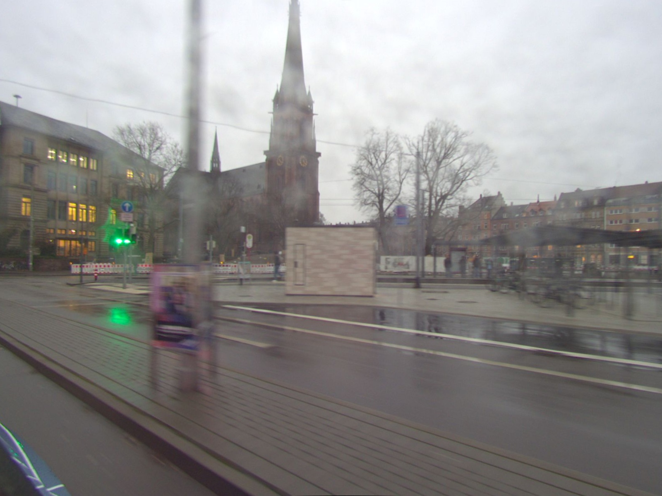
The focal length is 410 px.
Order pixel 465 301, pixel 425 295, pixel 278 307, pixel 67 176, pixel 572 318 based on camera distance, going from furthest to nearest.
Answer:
pixel 67 176, pixel 425 295, pixel 465 301, pixel 278 307, pixel 572 318

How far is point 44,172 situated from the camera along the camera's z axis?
63880mm

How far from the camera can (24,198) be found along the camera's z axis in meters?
61.4

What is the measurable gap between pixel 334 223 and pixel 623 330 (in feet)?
35.1

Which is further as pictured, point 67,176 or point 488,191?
point 67,176

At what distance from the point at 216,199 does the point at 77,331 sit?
68277 mm

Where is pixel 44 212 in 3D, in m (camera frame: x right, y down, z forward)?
(-42.81, -5.17, 63.89)

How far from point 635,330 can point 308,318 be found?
11.3 metres

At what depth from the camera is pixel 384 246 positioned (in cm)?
1329

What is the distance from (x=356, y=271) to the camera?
16.8 meters

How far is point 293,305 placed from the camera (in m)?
13.9

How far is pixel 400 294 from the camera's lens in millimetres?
18792

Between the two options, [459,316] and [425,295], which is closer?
[459,316]

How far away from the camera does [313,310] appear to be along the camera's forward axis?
17.0 m

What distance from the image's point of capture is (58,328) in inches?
330

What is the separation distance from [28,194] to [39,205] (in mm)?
2063

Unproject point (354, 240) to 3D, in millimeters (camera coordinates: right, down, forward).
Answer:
(1002, -285, 16814)

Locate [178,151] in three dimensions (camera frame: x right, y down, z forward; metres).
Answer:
(-1.54, -0.95, 4.25)

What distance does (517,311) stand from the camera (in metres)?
12.6

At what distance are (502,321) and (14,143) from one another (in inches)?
2809

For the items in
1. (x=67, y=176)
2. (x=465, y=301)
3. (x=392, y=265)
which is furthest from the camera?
(x=67, y=176)

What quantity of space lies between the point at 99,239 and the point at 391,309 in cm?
7313
